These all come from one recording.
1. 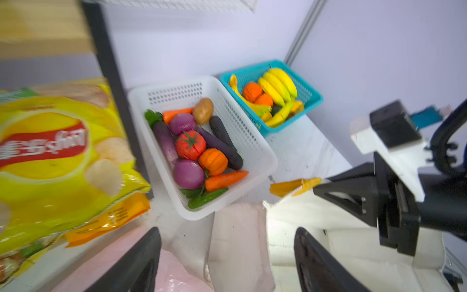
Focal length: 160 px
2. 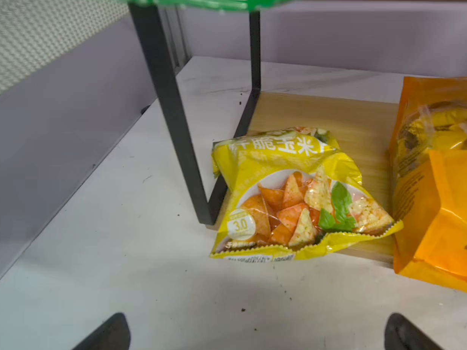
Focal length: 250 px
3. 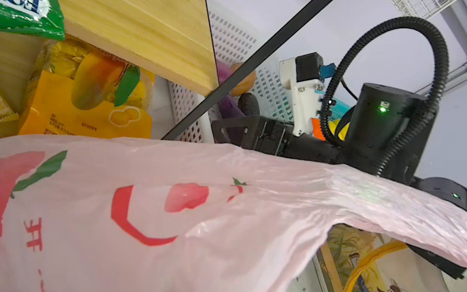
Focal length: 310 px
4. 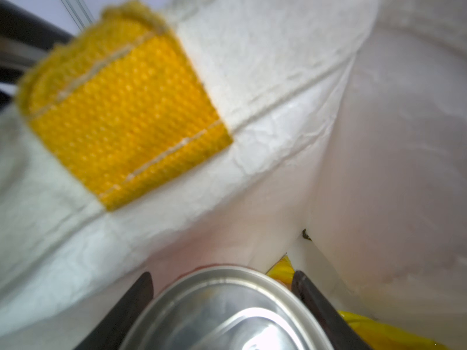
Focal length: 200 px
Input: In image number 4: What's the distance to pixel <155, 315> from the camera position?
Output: 6.6 centimetres
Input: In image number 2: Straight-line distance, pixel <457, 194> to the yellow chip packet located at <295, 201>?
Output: 9.2 centimetres
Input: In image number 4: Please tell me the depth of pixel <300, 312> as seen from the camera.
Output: 6.8 centimetres
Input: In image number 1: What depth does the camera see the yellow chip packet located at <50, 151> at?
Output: 18.5 centimetres
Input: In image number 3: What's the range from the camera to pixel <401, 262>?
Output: 46.7 centimetres
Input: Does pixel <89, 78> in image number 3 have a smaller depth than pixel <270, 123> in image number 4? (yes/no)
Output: no
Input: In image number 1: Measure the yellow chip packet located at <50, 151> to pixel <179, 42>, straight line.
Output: 41.6 centimetres
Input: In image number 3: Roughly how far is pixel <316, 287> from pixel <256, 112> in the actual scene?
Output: 32.0 centimetres
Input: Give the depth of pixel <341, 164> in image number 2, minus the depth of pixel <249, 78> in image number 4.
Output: 12.9 centimetres
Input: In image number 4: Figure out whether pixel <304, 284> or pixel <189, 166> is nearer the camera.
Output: pixel <189, 166>
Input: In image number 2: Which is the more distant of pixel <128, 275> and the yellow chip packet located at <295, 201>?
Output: pixel <128, 275>
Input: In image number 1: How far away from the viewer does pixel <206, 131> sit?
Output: 49.2 centimetres
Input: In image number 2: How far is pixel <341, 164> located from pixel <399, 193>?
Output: 4.6 centimetres
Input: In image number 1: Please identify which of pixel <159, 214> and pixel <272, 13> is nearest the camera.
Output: pixel <159, 214>
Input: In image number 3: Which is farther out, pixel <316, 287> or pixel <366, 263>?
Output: pixel <316, 287>
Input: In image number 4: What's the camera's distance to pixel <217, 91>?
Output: 5.4 centimetres
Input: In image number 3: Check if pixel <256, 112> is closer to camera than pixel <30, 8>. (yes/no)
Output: no
